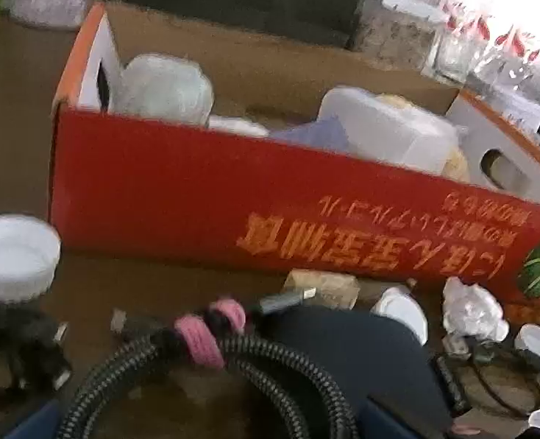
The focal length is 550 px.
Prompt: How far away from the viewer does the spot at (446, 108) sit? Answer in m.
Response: 0.489 m

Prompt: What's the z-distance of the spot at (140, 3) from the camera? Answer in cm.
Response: 55.4 cm

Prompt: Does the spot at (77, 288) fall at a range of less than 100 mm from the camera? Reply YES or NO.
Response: NO

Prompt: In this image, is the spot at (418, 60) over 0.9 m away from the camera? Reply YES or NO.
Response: NO

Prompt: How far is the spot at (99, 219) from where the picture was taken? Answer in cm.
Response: 23.0 cm

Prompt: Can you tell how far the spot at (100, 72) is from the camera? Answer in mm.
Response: 310 mm

